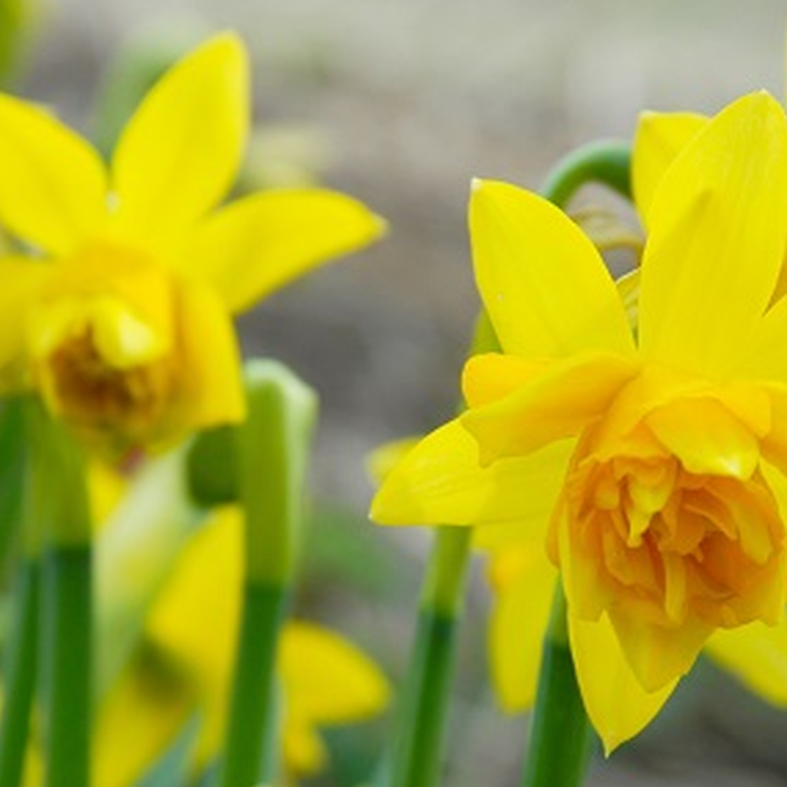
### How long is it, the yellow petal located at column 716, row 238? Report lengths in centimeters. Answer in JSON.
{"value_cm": 2.8}

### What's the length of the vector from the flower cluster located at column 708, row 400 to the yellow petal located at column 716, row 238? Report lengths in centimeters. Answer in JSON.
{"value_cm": 1.8}

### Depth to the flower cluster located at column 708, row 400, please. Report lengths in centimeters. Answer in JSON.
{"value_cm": 33.3}

